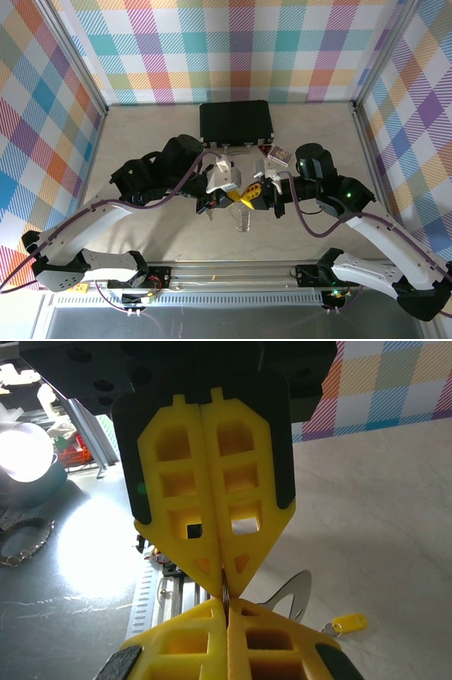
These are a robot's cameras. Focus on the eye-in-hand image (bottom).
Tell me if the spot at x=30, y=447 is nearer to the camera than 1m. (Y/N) Y
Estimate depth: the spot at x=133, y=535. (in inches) I'd estimate 23.1in.
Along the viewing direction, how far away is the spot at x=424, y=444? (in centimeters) Its depth is about 62.9cm.
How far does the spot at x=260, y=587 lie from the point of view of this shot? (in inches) About 17.9in.
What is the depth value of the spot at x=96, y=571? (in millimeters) It's roughly 535mm from the lens.
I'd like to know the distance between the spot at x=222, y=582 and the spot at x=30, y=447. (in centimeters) Around 66.9cm, point to point.
